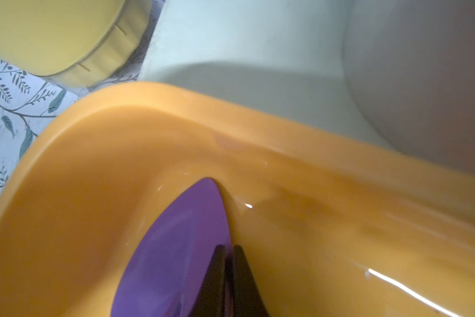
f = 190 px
Are my finger tips less than 0.045 m off from the pointed purple trowel located at column 166, row 269? Answer in JSON. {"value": true}
